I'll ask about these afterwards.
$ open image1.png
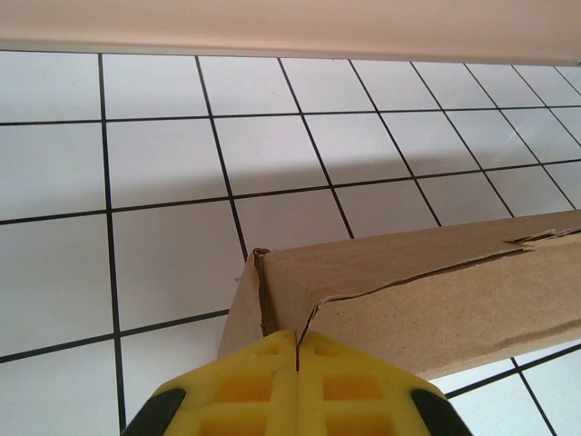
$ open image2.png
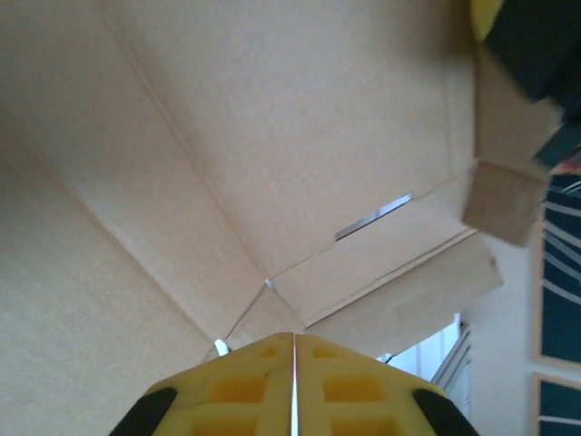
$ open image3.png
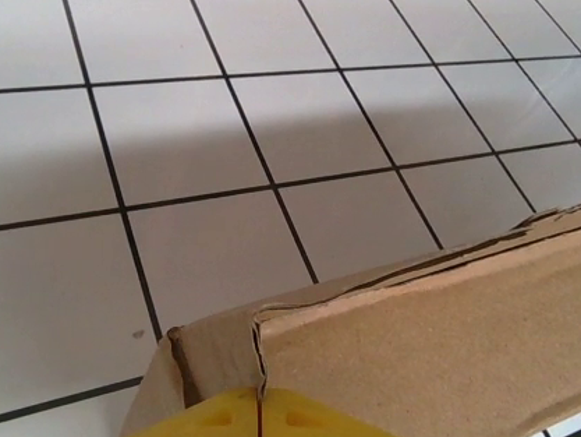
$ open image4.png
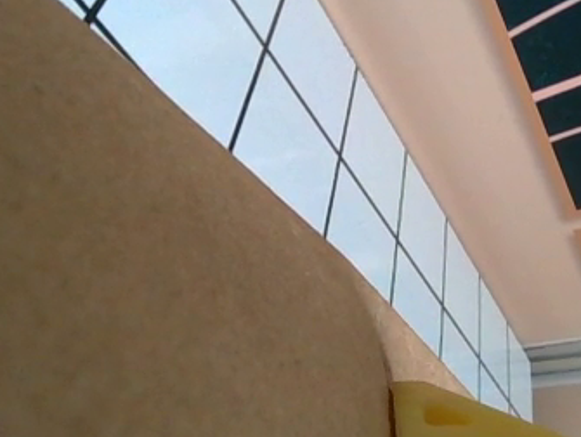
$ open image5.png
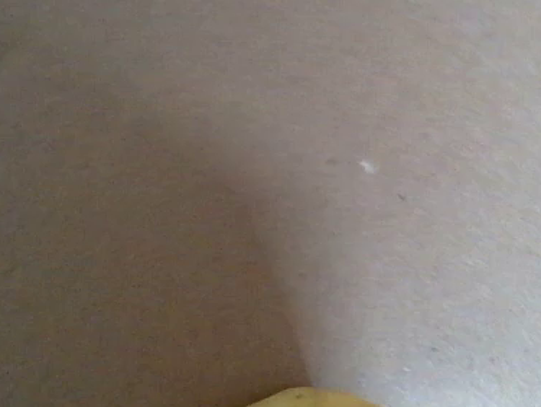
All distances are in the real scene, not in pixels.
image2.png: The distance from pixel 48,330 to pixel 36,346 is 7mm.
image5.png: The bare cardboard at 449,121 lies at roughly 102mm from the camera.
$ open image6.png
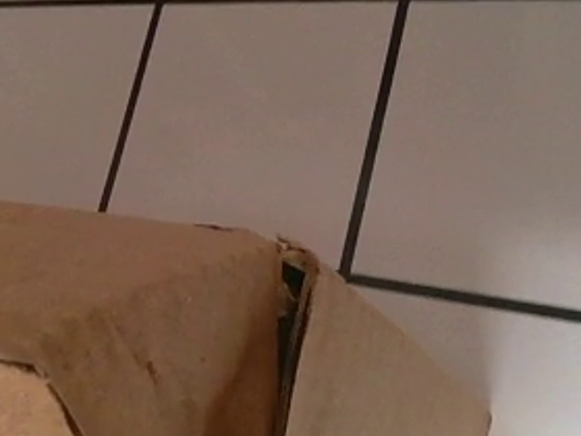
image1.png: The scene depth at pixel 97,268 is 261mm.
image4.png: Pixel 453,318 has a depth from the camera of 619mm.
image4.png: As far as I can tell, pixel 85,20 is 287mm from the camera.
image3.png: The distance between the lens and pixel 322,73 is 440mm.
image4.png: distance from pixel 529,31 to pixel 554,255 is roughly 305mm
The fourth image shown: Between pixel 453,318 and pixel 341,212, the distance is 218mm.
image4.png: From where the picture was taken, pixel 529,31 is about 523mm away.
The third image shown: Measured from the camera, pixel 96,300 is 282mm away.
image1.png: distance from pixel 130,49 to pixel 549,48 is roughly 676mm
